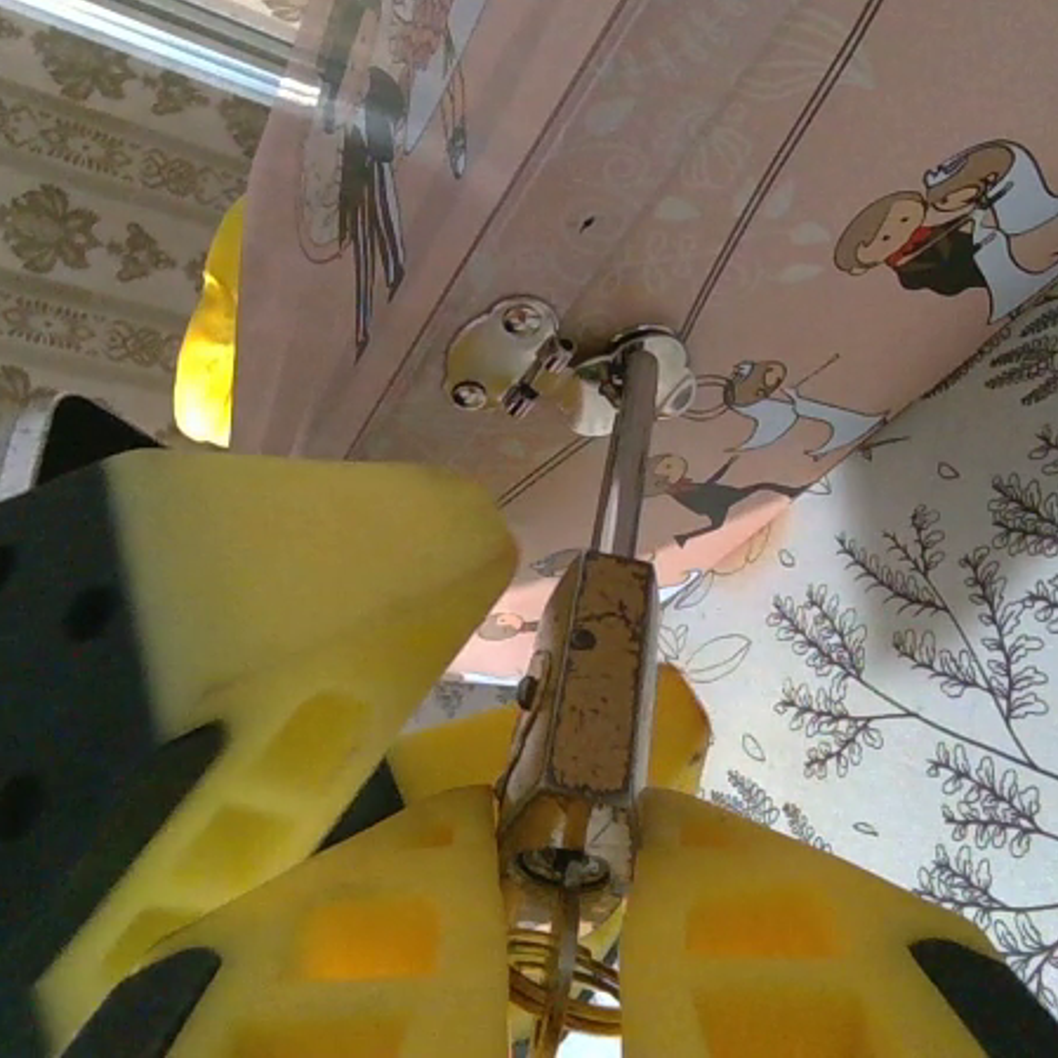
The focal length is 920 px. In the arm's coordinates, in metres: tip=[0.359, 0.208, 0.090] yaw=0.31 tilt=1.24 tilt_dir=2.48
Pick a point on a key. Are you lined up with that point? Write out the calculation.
Key: pixel (561, 974)
Where the gripper would land if it went straight down: (562, 842)
Error right in the picture ~ 0.002 m
Error up in the picture ~ -0.011 m
Picture right, in the arm's axes = (cos(yaw), sin(yaw)) = (cos(0.31), sin(0.31)) = (0.952, 0.305)
Picture up, in the arm's axes = (-sin(yaw), cos(yaw)) = (-0.305, 0.952)
Move = error right * picture right + error up * picture up = 0.002 * (0.952, 0.305) + (-0.011) * (-0.305, 0.952) = (0.005, -0.010) m
Target = tip + move = (0.359, 0.208) + (0.005, -0.010) = (0.364, 0.198) m
Distance to move = sqrt(0.005**2 + (-0.010)**2) = 0.011 m
Lined up (within 0.02 m)? 0.011 < 0.02, so yes
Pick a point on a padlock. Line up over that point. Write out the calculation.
Padlock: pixel (580, 682)
Where the gripper would land if it went straight down: (562, 842)
Error right in the picture ~ 0.014 m
Error up in the picture ~ 0.013 m
Picture right, in the arm's axes = (cos(yaw), sin(yaw)) = (cos(0.31), sin(0.31)) = (0.952, 0.305)
Picture up, in the arm's axes = (-sin(yaw), cos(yaw)) = (-0.305, 0.952)
Move = error right * picture right + error up * picture up = 0.014 * (0.952, 0.305) + 0.013 * (-0.305, 0.952) = (0.009, 0.017) m
Target = tip + move = (0.359, 0.208) + (0.009, 0.017) = (0.368, 0.225) m
Distance to move = sqrt(0.009**2 + 0.017**2) = 0.019 m
Lined up to begin with (within 0.02 m)? 0.019 < 0.02, so yes
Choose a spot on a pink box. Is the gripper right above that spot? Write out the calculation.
Pink box: pixel (922, 69)
Where the gripper would land if it went straight down: (562, 842)
Error right in the picture ~ 0.045 m
Error up in the picture ~ 0.079 m
Picture right, in the arm's axes = (cos(yaw), sin(yaw)) = (cos(0.31), sin(0.31)) = (0.952, 0.305)
Picture up, in the arm's axes = (-sin(yaw), cos(yaw)) = (-0.305, 0.952)
Move = error right * picture right + error up * picture up = 0.045 * (0.952, 0.305) + 0.079 * (-0.305, 0.952) = (0.019, 0.089) m
Target = tip + move = (0.359, 0.208) + (0.019, 0.089) = (0.378, 0.297) m
Distance to move = sqrt(0.019**2 + 0.089**2) = 0.091 m
Lined up (within 0.02 m)? 0.091 >= 0.02, so no
